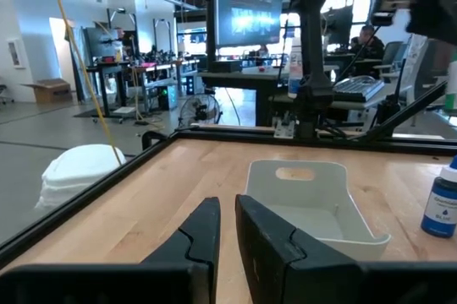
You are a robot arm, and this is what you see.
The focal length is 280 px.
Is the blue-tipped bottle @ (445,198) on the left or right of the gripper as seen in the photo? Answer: Right.
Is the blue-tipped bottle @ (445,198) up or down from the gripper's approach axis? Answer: Down.
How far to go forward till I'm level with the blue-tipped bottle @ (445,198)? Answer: Approximately 0.212 m.
